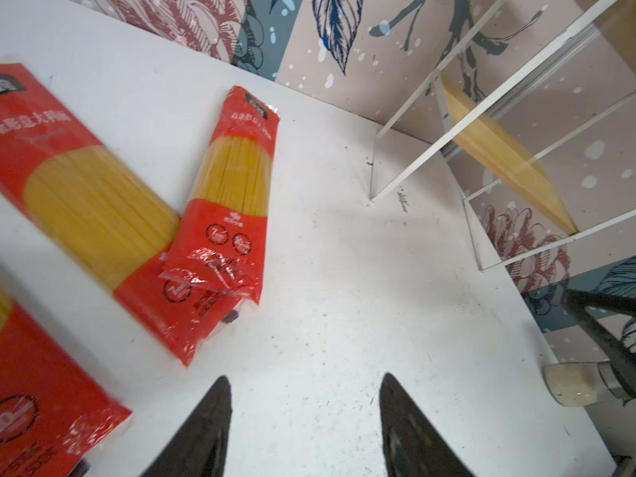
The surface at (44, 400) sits 151 mm from the camera.
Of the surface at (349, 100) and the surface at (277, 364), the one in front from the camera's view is the surface at (277, 364).
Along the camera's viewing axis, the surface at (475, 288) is 527 mm out.
